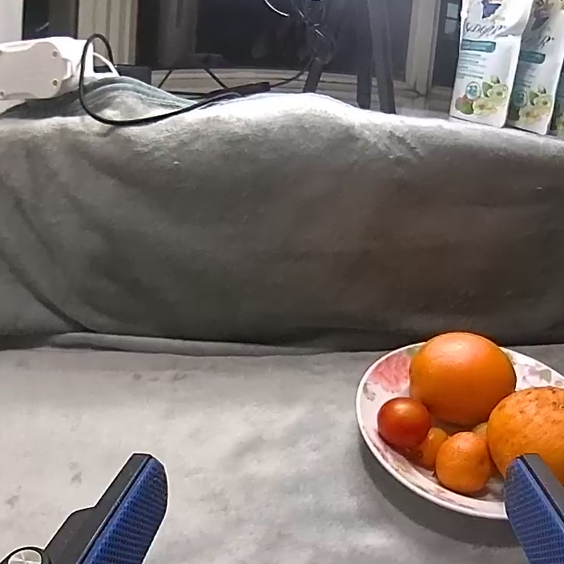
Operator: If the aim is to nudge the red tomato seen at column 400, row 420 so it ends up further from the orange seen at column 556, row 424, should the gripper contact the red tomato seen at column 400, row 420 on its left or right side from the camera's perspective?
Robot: right
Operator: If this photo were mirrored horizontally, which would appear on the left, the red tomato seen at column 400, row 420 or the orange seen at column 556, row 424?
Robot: the orange
